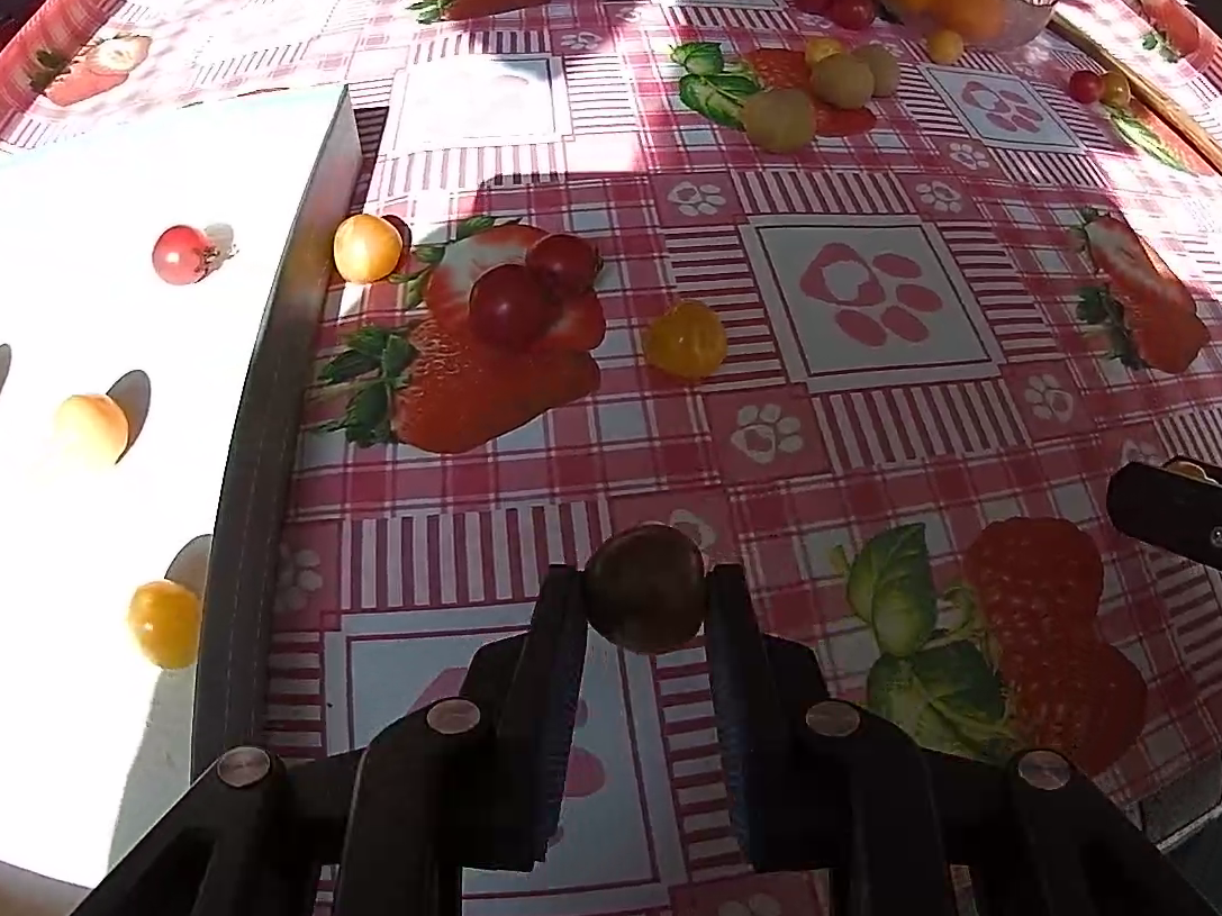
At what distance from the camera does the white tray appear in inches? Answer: 5.9 in
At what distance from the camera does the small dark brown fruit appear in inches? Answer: 4.3 in
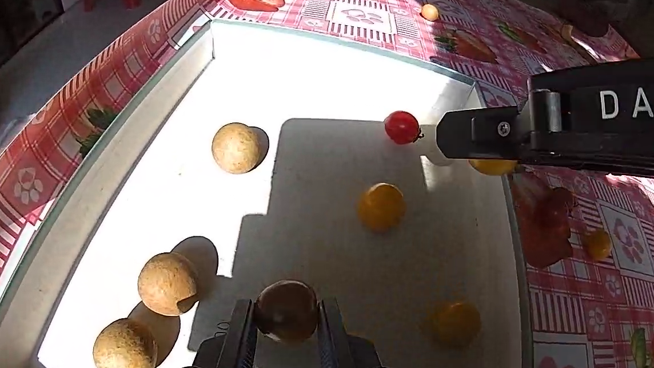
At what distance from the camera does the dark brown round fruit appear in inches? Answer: 4.3 in
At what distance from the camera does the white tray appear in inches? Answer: 9.1 in
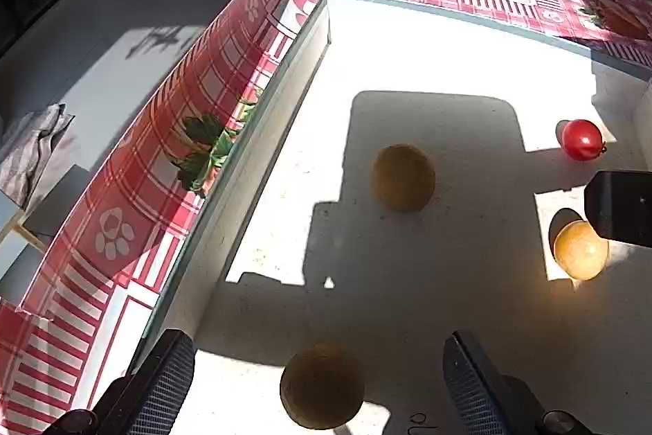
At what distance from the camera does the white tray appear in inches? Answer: 8.2 in
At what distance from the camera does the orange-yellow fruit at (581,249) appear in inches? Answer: 5.5 in
